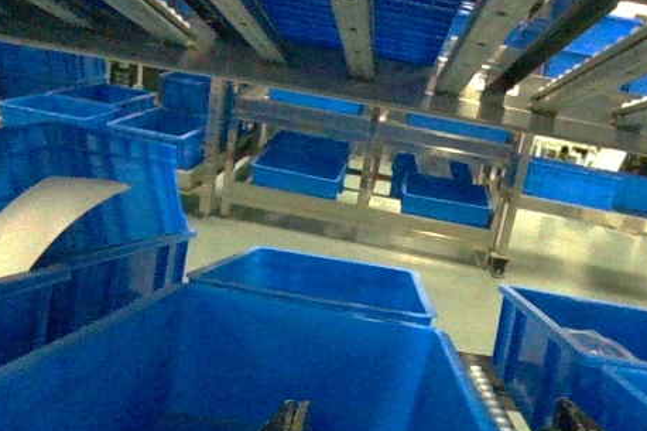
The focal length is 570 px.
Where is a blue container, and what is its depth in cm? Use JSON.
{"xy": [366, 290], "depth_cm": 106.7}
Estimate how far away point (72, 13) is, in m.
0.84
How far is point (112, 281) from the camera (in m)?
0.78
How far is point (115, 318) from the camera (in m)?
0.49
